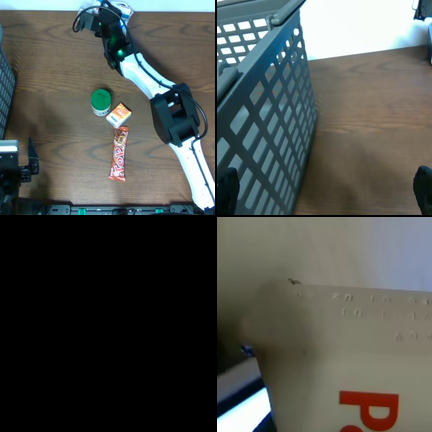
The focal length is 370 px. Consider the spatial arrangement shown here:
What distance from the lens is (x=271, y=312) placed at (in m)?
0.068

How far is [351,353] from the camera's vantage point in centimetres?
6.2

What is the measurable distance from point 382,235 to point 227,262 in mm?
84

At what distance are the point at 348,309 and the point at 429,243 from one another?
0.338ft

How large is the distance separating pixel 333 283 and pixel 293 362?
0.119m

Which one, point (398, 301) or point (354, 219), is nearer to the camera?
point (398, 301)

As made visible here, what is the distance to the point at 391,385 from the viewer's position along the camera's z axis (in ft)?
0.209

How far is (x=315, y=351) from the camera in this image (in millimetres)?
63

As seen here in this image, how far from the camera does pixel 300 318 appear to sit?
67 mm

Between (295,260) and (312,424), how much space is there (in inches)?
4.85

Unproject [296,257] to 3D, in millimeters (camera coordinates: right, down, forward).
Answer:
(-13, -33, 181)

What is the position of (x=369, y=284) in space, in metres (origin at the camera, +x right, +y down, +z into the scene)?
(0.022, -0.019, 0.174)

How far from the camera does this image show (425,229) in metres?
0.154

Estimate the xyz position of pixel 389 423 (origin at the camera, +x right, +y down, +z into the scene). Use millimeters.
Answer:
(12, 18, 68)

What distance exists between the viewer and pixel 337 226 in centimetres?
16.7

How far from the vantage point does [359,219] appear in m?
0.162

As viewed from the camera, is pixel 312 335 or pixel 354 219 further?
pixel 354 219

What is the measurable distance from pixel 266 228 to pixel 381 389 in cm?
13.5

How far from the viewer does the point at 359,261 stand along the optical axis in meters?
0.171
